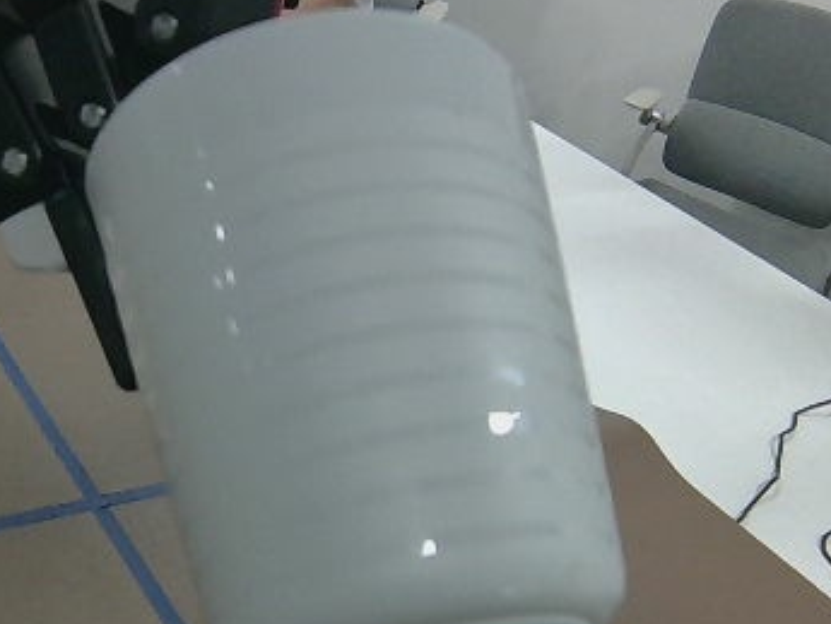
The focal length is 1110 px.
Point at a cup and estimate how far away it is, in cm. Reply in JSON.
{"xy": [316, 191], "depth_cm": 17.8}
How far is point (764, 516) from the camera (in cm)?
94.6
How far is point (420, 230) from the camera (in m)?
0.178
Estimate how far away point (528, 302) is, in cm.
18.4
